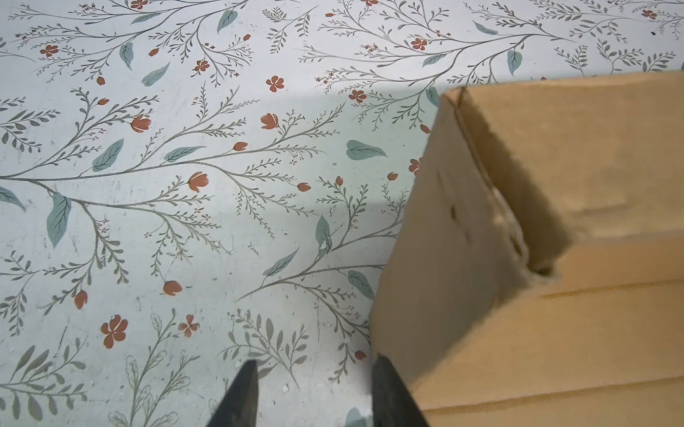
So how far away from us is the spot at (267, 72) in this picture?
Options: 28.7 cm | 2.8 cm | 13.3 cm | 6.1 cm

28.7 cm

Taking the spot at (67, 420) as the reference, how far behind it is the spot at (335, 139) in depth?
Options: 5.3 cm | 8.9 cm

8.9 cm

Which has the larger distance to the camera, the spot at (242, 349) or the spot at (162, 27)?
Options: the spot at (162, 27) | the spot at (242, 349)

the spot at (162, 27)

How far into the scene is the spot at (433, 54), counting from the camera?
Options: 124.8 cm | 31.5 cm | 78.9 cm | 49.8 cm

31.5 cm

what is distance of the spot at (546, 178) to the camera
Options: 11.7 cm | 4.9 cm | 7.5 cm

7.5 cm

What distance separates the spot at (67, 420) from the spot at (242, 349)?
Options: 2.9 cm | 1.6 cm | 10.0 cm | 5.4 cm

10.0 cm

